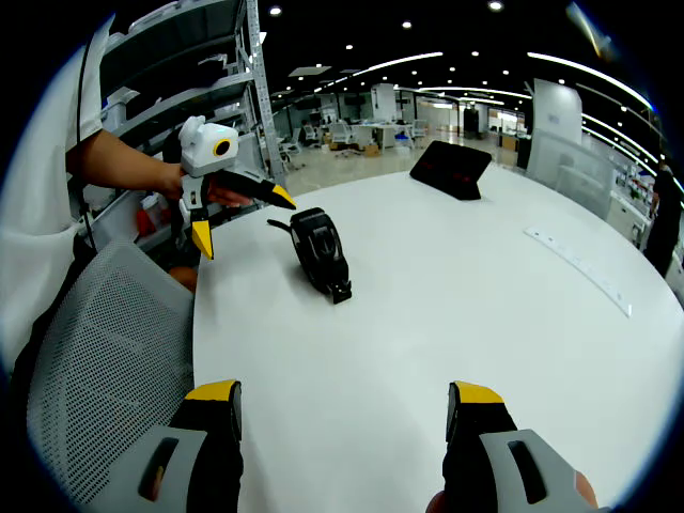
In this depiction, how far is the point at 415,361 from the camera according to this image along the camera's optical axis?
0.621 feet

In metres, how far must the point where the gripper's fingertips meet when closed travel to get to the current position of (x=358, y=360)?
0.075

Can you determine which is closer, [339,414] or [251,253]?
[339,414]

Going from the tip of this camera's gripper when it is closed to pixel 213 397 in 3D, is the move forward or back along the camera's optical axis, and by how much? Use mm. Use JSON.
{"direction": "back", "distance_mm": 43}

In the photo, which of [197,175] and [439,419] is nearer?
[439,419]

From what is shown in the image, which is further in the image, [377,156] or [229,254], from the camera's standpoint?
[377,156]

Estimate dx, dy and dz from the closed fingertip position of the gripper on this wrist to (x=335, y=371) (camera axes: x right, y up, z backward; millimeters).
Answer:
(-13, -29, -66)

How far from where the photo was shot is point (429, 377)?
0.572 feet

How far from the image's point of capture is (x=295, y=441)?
141mm

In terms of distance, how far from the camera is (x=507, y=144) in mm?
3792

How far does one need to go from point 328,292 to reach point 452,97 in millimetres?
6651

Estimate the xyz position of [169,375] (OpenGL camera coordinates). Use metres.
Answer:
(-0.213, -0.127, -0.191)

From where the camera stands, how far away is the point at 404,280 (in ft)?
0.897

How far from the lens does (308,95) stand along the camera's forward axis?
4.428m

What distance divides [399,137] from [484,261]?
14.842 feet

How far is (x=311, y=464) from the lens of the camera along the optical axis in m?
0.125

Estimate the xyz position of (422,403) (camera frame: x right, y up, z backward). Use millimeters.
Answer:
(64, -110, -158)

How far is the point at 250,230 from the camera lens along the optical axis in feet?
1.438

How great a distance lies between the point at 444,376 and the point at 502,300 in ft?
0.423

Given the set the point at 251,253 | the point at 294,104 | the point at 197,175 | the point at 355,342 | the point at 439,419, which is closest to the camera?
the point at 439,419

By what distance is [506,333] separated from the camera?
0.191 meters

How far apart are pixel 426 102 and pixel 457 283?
6.247m

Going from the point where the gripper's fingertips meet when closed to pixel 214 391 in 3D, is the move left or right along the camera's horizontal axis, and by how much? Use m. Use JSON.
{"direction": "left", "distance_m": 0.068}

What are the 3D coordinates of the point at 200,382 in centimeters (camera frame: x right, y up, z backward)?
(-15.5, -11.8, -18.4)

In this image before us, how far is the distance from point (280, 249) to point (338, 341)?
205 millimetres

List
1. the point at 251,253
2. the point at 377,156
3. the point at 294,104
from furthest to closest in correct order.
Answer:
the point at 294,104, the point at 377,156, the point at 251,253

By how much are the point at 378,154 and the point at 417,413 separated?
4.227m
